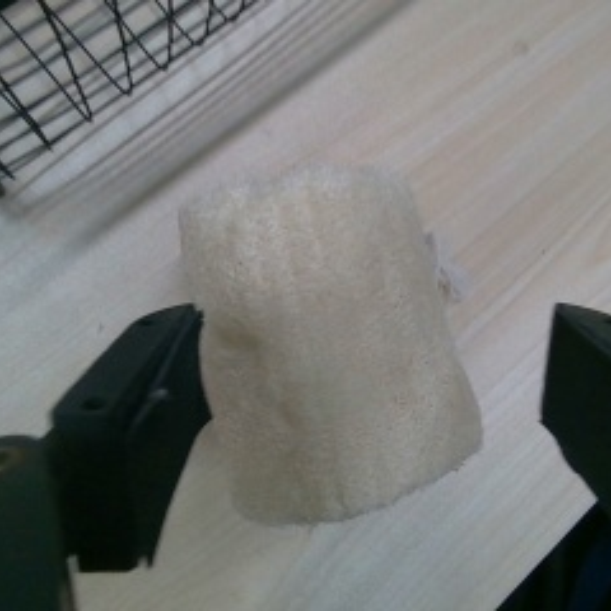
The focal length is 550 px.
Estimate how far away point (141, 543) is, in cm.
7.3
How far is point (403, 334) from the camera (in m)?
0.119
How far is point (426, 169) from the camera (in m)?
0.189
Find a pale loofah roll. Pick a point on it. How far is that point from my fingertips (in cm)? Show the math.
Where the fingertips would meet: at (368, 342), depth ~ 11.4 cm
Pale loofah roll: at (337, 388), depth ~ 11.5 cm
Forward = object depth - fingertip depth = 11.5 - 11.4 = 0.1 cm
Right of the fingertips ~ -0.6 cm
Down from the fingertips ~ 1.0 cm
Distance = sqrt(forward**2 + right**2 + down**2) = sqrt(0.1**2 + (-0.6)**2 + 1.0**2) = 1.2 cm
